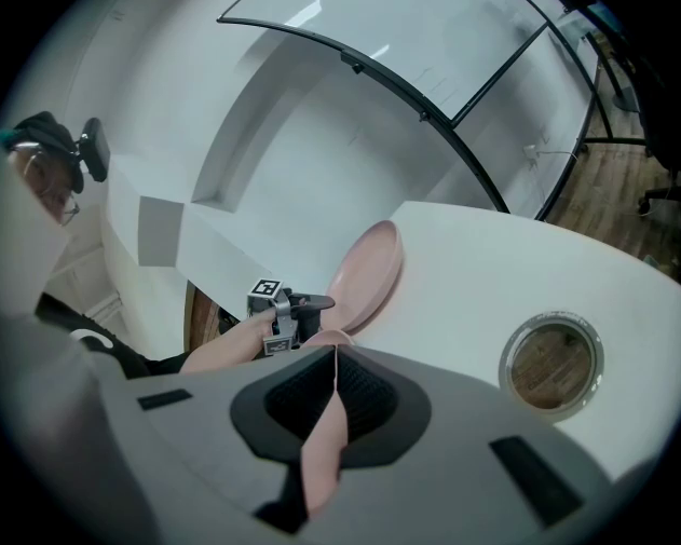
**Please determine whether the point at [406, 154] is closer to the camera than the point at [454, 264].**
no

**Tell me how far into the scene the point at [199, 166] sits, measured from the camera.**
Estimated at 18.8 inches.

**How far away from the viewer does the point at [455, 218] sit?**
8.5 inches, roughly.

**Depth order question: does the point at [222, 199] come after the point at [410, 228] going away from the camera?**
yes

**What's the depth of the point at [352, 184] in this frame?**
It's 24.6 inches away.

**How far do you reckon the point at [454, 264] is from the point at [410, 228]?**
It's about 7.3 inches.

